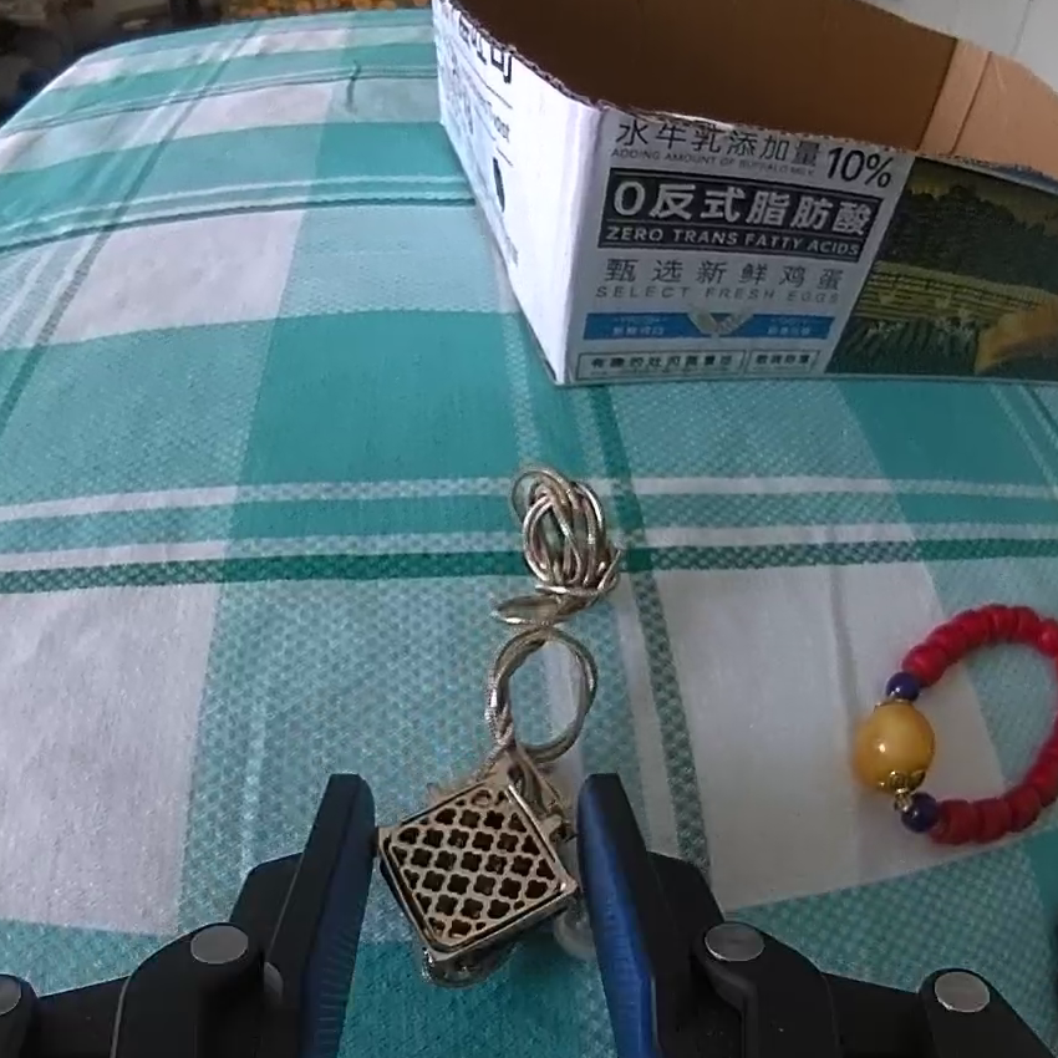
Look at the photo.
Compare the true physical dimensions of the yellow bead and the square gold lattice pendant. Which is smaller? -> The yellow bead
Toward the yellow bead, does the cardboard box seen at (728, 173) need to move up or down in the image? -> Down
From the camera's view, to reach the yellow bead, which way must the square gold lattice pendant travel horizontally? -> Right
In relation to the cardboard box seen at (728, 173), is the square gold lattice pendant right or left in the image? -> Left
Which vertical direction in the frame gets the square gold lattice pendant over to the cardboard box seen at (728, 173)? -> Up
